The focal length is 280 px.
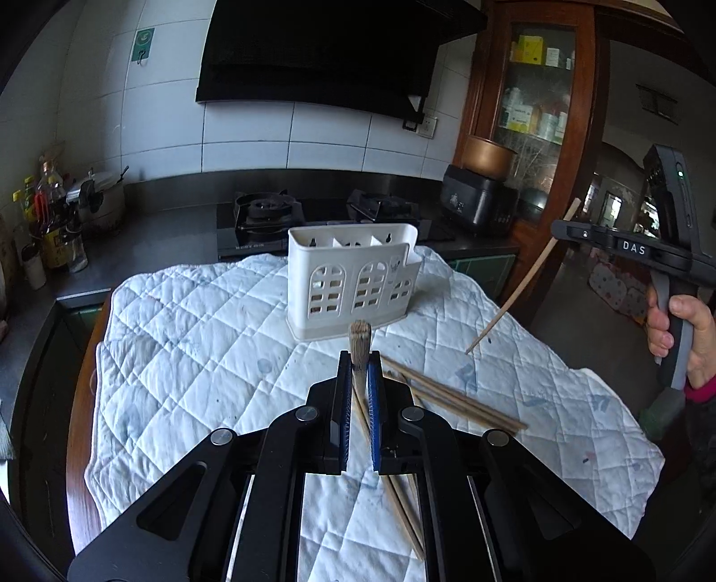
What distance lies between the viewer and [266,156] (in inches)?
35.59

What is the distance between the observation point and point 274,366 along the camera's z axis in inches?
12.87

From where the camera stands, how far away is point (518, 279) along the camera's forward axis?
1098mm

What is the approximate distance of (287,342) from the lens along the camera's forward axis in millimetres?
367

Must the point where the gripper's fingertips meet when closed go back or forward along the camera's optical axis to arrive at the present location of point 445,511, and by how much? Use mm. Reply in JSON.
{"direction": "back", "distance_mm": 92}

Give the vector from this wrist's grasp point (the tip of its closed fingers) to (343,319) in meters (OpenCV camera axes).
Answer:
(-0.025, 0.006, 0.253)

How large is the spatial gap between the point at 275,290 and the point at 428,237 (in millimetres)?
568

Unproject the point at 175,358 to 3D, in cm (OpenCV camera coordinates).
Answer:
(-24.5, 9.1, 29.6)

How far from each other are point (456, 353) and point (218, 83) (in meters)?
0.998

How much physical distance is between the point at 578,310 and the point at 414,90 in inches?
111.81

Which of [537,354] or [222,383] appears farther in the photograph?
[537,354]

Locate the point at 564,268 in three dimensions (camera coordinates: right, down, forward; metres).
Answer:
(3.134, -0.323, 3.408)

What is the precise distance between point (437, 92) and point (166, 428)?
146.9cm

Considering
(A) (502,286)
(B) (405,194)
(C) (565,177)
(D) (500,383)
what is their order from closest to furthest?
(D) (500,383) < (C) (565,177) < (A) (502,286) < (B) (405,194)

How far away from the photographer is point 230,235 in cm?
66.4

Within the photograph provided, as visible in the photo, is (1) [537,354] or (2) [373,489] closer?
(2) [373,489]

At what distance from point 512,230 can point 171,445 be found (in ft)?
4.320

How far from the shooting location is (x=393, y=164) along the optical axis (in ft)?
3.831

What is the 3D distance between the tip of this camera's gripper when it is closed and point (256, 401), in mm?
211

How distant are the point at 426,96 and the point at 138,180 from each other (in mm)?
1182

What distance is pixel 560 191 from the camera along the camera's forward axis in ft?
2.779

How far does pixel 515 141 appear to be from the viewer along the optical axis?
3.323ft

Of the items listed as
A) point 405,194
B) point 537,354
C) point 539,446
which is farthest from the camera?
point 405,194

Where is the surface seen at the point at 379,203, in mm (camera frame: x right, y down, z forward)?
(60, -285, 888)

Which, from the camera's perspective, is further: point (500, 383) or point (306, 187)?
point (306, 187)

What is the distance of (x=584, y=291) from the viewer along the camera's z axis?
2837mm

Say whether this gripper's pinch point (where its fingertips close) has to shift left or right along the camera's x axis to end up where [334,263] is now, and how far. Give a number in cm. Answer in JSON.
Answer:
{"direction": "left", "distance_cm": 3.2}
